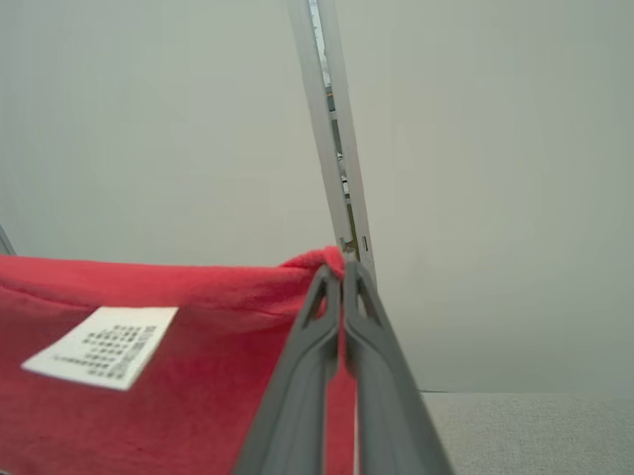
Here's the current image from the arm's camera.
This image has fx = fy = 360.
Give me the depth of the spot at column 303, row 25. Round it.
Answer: 0.65m
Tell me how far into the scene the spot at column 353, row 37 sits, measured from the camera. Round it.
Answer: 0.63m
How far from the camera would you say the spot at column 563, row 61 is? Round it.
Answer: 0.57m
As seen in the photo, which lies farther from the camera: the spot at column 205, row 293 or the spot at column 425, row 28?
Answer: The spot at column 425, row 28
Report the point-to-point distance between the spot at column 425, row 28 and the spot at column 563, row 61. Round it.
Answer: 0.23m
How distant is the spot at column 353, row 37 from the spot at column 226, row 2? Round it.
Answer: 0.24m
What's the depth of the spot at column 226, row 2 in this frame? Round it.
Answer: 0.66m
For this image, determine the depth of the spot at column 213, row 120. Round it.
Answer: 0.75m
